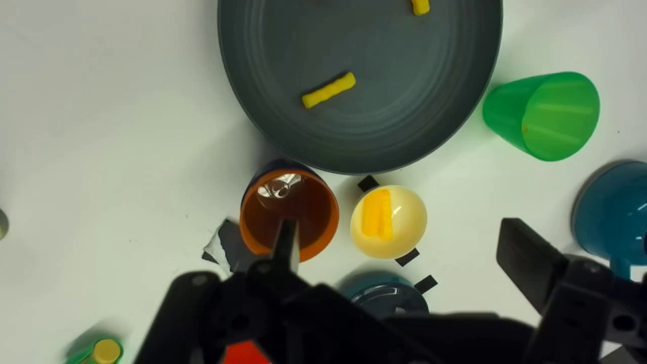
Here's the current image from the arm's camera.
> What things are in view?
A dark round pan or dish, yellow pieces, a green cup, blue cups, a cup with an orange-brown inside, a cream bowl and a black gripper are in view.
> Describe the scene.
A black gripper reaches over a white surface holding several cups, a small cream bowl and a large dark round pan or dish. Yellow pieces lie in the dark dish and in the cream bowl. A green cup lies on its side to the right, near a blue cup at the edge.
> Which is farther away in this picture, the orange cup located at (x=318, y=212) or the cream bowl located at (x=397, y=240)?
cream bowl
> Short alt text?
Robot gripper above cups and dishes on a white surface
